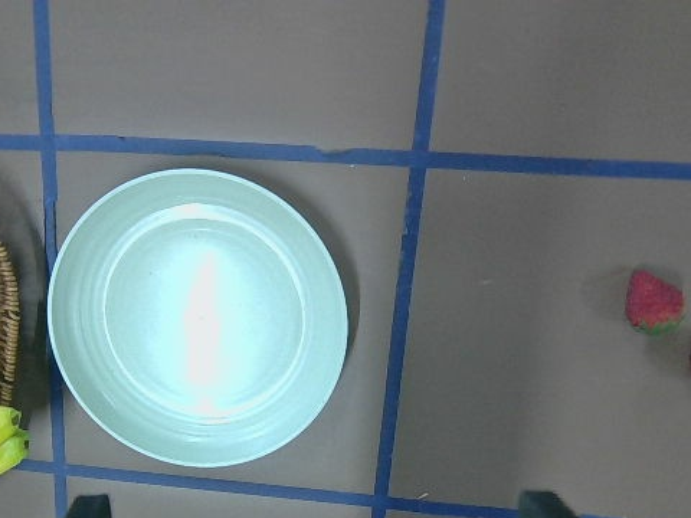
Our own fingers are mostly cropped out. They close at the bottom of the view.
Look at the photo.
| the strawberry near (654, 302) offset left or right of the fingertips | 8 in right. |
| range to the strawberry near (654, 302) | 16 in. |
